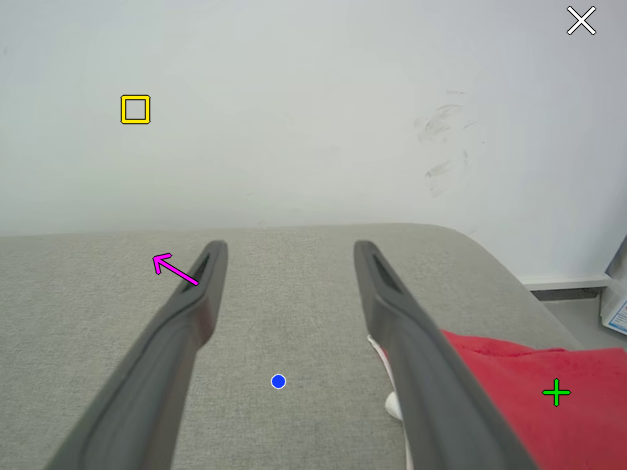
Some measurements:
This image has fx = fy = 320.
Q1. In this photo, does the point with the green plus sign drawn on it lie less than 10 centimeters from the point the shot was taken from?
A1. no

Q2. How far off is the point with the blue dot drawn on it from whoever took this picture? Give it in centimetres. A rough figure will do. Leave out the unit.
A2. 25

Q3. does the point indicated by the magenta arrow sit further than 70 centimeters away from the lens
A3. no

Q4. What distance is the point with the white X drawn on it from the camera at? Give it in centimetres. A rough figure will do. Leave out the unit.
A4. 53

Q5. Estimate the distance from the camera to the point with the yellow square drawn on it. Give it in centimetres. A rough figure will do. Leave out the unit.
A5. 52

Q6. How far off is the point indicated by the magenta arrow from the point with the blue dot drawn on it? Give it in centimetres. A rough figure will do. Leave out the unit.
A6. 23

